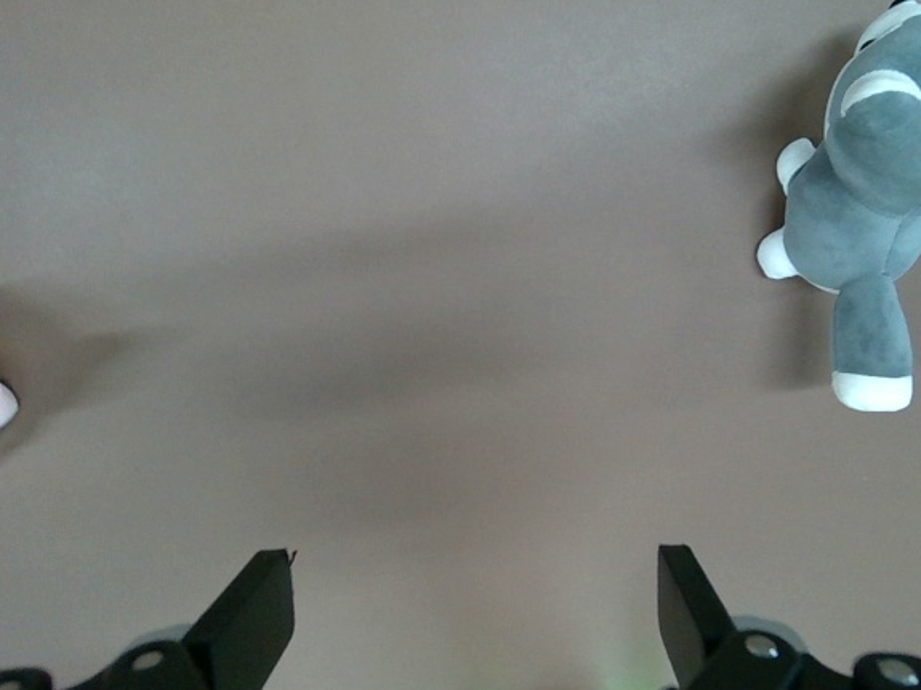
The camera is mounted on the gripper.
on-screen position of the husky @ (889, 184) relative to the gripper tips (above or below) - above
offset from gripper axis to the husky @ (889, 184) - 0.247 metres to the right; 0.125 metres up
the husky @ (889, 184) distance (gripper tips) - 0.363 metres
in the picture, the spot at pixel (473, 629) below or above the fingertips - below
